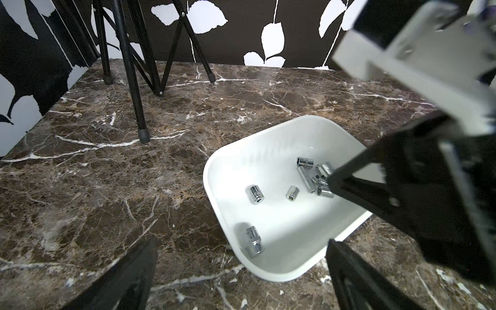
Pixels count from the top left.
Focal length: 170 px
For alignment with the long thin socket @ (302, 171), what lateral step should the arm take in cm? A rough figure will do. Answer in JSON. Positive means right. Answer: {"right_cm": 10}
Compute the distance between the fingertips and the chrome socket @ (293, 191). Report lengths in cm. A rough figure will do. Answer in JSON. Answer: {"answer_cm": 20}
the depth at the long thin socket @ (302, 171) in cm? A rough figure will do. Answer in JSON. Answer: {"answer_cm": 30}
